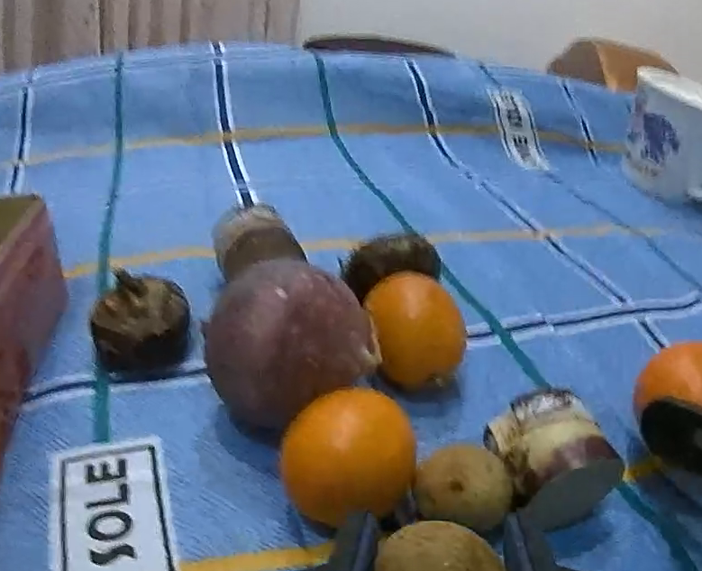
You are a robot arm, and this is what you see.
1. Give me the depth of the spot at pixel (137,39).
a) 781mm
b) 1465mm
b)
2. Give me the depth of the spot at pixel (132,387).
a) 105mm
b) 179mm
b)
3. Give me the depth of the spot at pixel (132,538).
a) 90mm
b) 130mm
b)
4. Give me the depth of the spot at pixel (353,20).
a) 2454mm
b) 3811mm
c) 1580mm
a)
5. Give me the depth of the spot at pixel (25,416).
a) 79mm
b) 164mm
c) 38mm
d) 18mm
b)
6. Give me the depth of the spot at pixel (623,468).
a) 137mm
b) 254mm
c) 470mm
a)
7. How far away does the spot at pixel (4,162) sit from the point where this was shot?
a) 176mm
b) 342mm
b)
